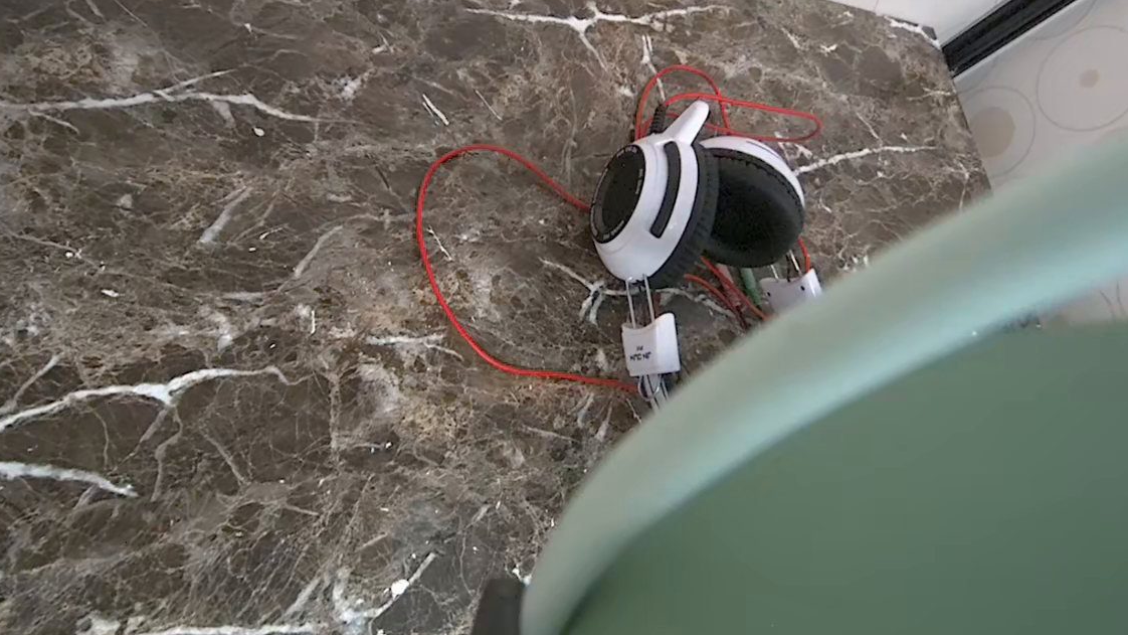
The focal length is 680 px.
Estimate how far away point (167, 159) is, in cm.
39.4
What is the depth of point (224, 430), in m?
0.36
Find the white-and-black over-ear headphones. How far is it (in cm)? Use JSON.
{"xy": [690, 196], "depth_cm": 42.2}
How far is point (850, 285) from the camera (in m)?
0.07
